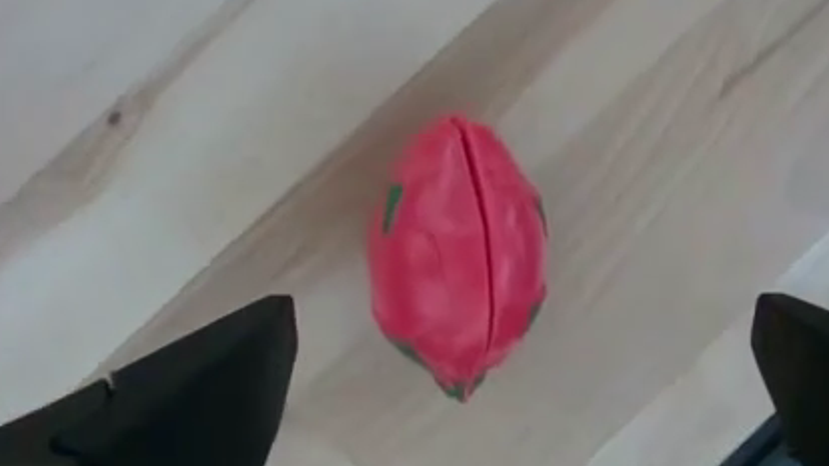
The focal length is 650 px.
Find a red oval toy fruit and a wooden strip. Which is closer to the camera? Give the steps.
Red oval toy fruit: at (459, 223), depth ≈ 15.0 cm
Wooden strip: at (357, 19), depth ≈ 17.7 cm
Depths: 15.0 < 17.7
Closer to the camera: red oval toy fruit
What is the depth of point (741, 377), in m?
0.236
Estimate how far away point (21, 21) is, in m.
0.159
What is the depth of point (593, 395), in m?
0.222
